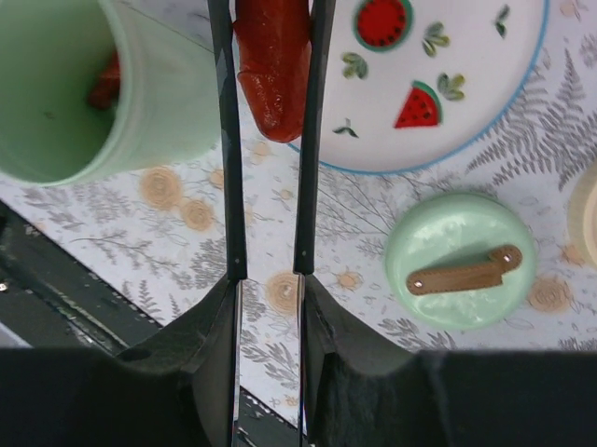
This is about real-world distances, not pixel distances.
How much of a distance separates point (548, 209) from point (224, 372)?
30.4 centimetres

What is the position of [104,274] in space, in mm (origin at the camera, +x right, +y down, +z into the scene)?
(-189, 49, 380)

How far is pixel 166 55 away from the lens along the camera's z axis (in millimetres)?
212

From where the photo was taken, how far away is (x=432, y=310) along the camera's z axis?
0.32m

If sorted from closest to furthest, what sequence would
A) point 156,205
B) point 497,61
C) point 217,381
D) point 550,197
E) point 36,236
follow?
1. point 217,381
2. point 497,61
3. point 550,197
4. point 156,205
5. point 36,236

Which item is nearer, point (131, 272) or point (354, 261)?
point (354, 261)

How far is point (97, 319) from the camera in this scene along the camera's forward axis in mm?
393

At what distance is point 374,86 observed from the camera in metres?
0.30

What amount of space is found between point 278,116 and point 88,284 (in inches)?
13.05

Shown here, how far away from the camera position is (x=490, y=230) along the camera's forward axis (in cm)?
29.9

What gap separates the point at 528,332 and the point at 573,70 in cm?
20.0

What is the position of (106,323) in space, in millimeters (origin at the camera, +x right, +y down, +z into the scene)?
(-193, 101, 392)

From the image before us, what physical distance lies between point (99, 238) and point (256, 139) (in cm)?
18.1

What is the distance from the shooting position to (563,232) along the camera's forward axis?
314 millimetres

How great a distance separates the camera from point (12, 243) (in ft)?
1.26

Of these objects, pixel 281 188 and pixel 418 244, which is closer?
pixel 418 244

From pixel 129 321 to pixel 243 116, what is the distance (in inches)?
9.05

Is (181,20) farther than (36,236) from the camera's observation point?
No

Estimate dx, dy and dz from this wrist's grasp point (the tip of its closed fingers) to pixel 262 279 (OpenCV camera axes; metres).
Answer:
(-0.022, 0.030, 0.209)

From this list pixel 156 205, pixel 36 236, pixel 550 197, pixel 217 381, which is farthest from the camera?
pixel 36 236

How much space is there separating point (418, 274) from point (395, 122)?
0.376ft

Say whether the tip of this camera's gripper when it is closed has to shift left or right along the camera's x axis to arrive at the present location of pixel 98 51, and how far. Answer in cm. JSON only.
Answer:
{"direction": "left", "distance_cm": 13.2}

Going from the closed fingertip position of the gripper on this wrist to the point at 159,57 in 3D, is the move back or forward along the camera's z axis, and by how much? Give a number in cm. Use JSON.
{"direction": "forward", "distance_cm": 5.4}

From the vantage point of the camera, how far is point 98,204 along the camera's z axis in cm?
36.3

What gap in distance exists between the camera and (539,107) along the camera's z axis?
29.7 cm

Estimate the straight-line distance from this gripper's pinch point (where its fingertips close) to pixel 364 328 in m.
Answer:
0.06

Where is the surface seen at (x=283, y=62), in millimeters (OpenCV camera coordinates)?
(-5, -54, 136)
